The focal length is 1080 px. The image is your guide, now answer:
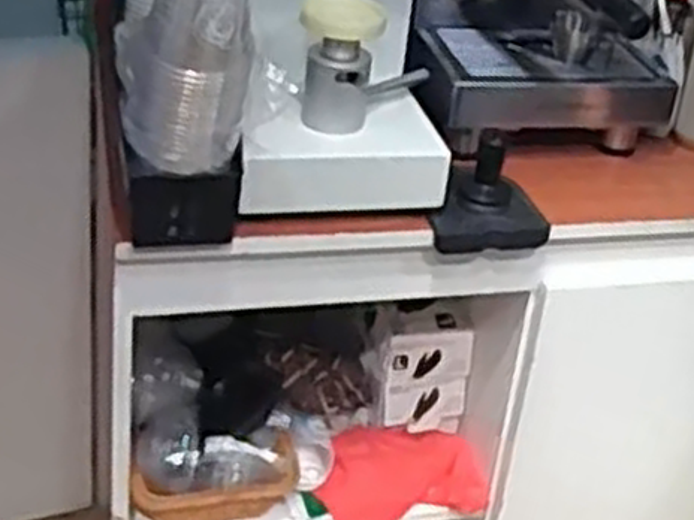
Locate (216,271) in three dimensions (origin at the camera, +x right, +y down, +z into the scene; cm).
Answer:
(-12.8, 0.9, 108.8)

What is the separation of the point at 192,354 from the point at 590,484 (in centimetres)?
52.0

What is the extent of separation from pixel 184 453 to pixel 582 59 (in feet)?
2.159

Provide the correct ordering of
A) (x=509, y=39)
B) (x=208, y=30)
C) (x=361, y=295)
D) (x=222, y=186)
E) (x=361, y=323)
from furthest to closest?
(x=361, y=323) → (x=509, y=39) → (x=361, y=295) → (x=222, y=186) → (x=208, y=30)

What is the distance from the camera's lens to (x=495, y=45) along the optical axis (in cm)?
127.6

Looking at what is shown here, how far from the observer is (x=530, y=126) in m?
1.248

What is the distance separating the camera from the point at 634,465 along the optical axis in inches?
54.51

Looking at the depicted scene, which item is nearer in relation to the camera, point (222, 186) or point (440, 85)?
point (222, 186)

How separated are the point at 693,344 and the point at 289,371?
49.5cm

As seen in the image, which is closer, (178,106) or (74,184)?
(178,106)

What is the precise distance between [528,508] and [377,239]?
0.453m

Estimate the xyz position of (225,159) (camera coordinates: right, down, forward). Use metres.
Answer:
(-0.111, -0.094, 1.002)

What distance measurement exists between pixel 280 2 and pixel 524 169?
352 millimetres

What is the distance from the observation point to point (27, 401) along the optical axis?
6.143 feet

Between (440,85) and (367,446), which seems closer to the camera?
(440,85)

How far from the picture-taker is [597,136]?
4.294 ft

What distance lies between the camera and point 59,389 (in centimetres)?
186.8

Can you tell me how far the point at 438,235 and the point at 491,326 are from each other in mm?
305

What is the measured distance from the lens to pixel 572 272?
119.0 centimetres

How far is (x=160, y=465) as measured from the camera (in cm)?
130.8

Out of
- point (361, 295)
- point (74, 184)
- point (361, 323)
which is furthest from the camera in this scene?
point (74, 184)

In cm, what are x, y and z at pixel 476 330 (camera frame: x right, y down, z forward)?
(16.5, 8.9, 138.8)

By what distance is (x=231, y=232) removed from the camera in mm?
1059
